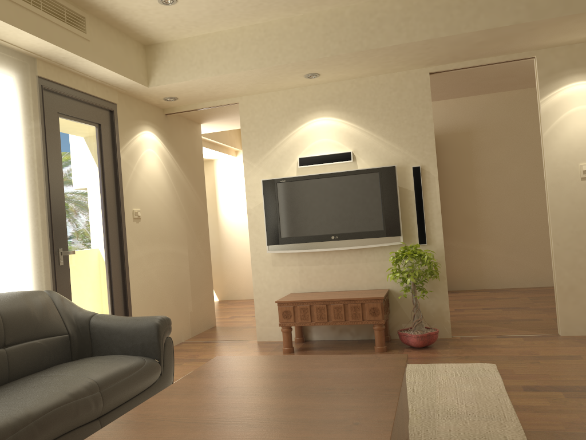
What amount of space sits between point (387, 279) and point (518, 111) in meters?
4.48

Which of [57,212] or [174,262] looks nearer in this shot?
[57,212]

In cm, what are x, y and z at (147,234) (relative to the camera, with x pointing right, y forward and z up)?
(-147, 515, -15)

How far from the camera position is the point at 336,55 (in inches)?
170

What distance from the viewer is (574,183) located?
4545mm

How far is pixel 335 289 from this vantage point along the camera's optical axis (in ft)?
16.9

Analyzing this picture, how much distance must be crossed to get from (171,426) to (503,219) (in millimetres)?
6984

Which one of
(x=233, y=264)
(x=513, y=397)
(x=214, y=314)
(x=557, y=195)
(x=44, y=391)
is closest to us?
(x=44, y=391)

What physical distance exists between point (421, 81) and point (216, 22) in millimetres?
2006

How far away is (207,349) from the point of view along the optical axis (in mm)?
5194

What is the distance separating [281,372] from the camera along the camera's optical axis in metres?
2.39

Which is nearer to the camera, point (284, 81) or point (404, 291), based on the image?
point (404, 291)

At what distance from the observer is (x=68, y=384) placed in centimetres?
257

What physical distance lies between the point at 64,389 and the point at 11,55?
96.5 inches

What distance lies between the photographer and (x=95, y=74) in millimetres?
4336

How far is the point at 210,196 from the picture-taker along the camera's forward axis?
9035 mm

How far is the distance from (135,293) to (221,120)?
258 cm

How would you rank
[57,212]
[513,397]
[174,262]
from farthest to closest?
[174,262] → [57,212] → [513,397]

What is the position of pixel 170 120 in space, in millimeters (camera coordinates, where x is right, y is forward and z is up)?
(-1398, 5809, 1136)

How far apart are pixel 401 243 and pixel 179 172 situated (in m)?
2.69

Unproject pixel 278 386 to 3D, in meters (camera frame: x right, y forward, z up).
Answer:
(-0.06, 2.18, -0.72)

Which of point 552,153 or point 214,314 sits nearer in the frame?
point 552,153

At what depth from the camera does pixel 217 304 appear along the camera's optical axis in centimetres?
850
